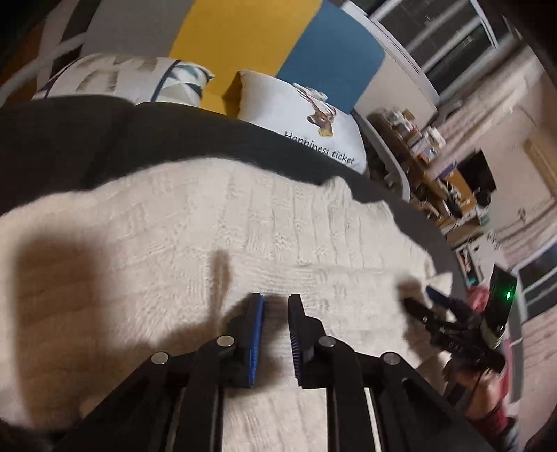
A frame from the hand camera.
The Euclidean distance from the surface at <195, 115> to the surface at <410, 292> measures 0.330 m.
The surface at <195, 115> lies at roughly 0.191 m from the camera.
From the viewpoint of this photo, the surface at <416, 172> is 0.865 m away.
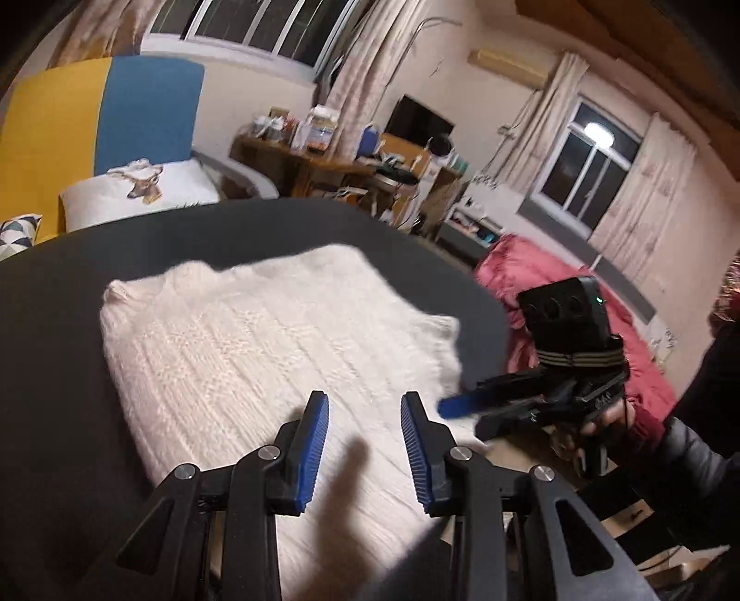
The Euclidean distance from the surface at <332, 100> to the surface at <157, 354> measures 1.676 m.
The surface at <332, 100> lies at roughly 1.223 m from the camera.
From the viewpoint of this photo, the surface at <348, 141> is 1.400 m away.
